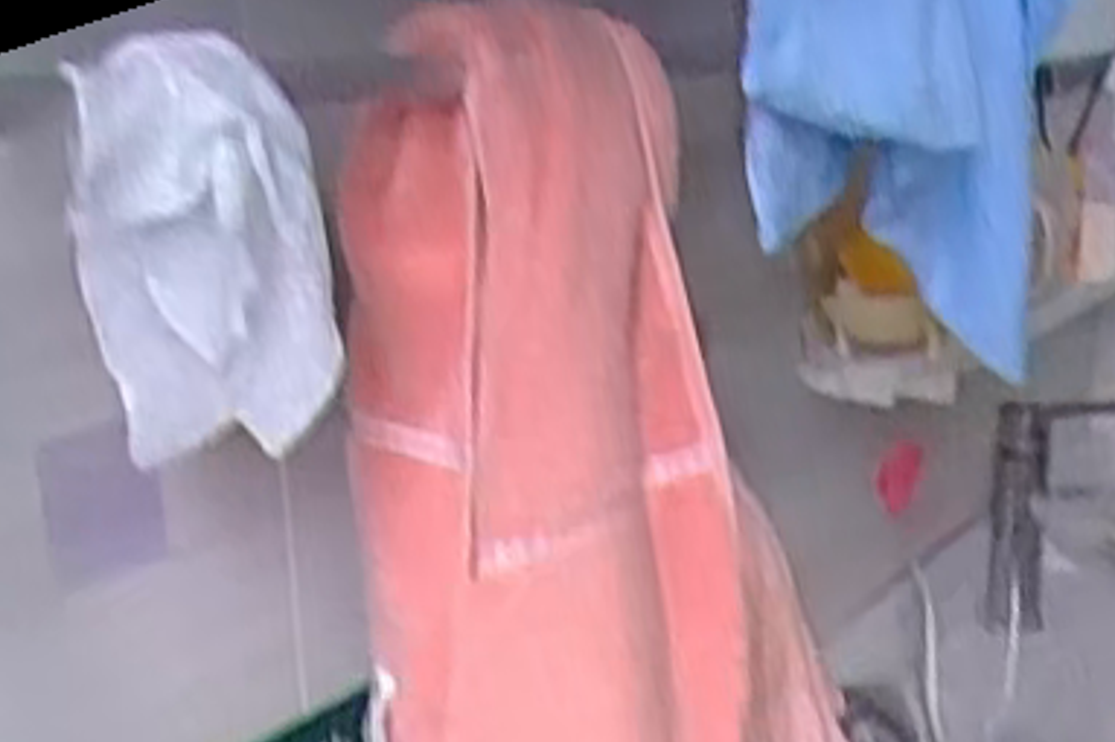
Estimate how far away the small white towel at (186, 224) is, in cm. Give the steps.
Endpoints: (202, 32), (274, 459)
Actual size: about 12.8 cm
Apparent size = sqrt((274 - 202)^2 + (459 - 32)^2) = 433 px
Focal length: about 1730 px
Depth = focal length * actual size / apparent size = 1730 * 12.8 / 433 = 51.1 cm
